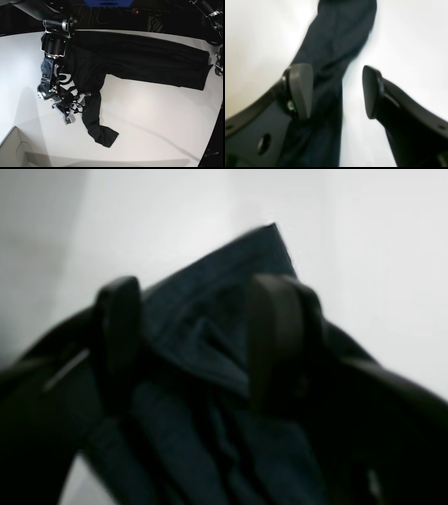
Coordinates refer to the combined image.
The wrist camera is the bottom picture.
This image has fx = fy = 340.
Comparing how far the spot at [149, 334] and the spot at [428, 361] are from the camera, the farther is the spot at [428, 361].
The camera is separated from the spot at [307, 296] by 9 centimeters.
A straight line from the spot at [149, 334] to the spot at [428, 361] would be 30 centimeters long.
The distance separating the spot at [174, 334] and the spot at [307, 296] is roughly 11 centimeters.
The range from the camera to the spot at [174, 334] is 19 centimeters.
